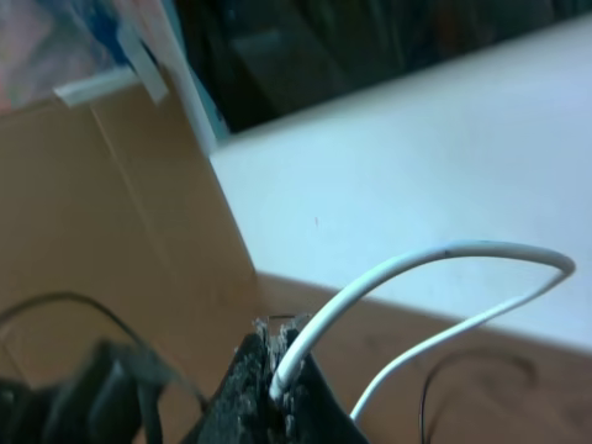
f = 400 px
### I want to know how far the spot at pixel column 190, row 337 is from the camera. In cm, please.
~90.5 cm.

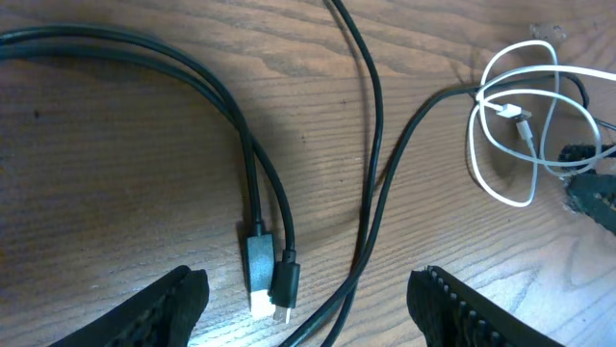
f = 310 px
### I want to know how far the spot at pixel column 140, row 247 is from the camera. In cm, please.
~13.3 cm.

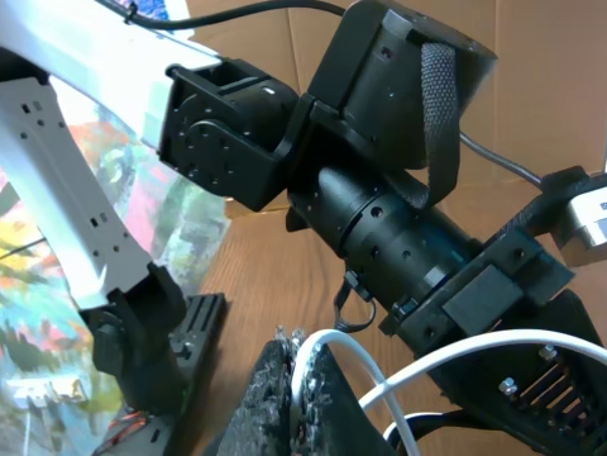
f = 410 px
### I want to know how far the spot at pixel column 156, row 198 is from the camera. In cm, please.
~96.6 cm.

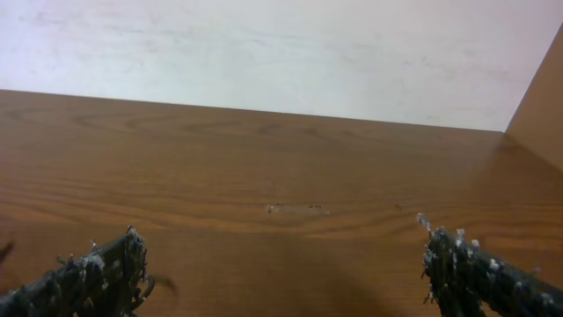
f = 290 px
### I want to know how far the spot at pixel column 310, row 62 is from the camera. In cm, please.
~56.4 cm.

